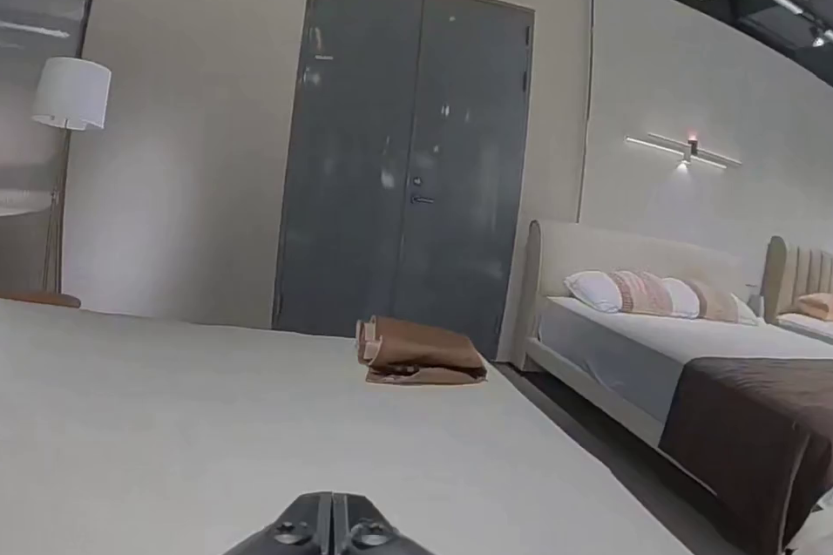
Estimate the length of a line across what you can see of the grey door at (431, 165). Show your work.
Real span ≈ 146.3 cm
Edge pixels: (288, 148), (522, 177)
Span in the image = √((522 - 288)² + (177 - 148)²) = 236 px
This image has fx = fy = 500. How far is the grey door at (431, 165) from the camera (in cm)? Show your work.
Distance from the camera = focal length × real span / span in the image = 500 × 146.3 / 236 = 310.0 cm
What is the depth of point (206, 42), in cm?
269.0
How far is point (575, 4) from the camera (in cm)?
279.6
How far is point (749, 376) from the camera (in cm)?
129.3
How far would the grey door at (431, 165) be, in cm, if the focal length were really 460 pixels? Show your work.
Distance from the camera = focal length × real span / span in the image = 460 × 146.3 / 236 = 285.2 cm
